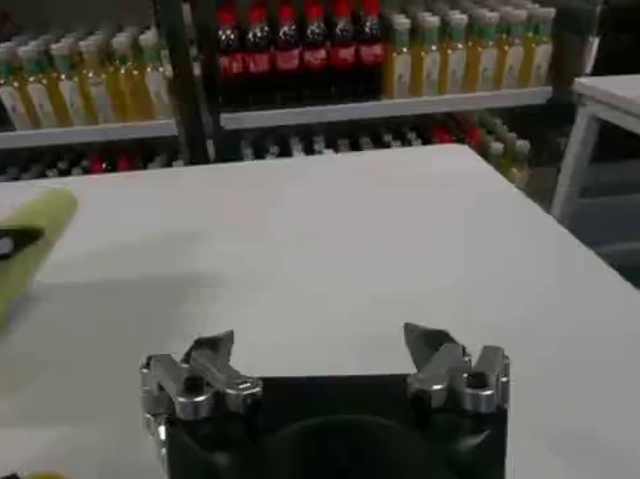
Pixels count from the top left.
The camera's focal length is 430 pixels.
### I want to know how far pixel (235, 67) is from the camera.
107.0 centimetres

### Answer this for the image: pixel (636, 181) closer to the camera than pixel (22, 189)? True or false?
false

### In this picture, how far from the camera is pixel (437, 69)?
112.0 centimetres

### For this image, determine the depth of pixel (275, 85).
111.2 centimetres

### Tell me how far into the scene pixel (565, 396) sits, measured from the camera.
29.1 centimetres

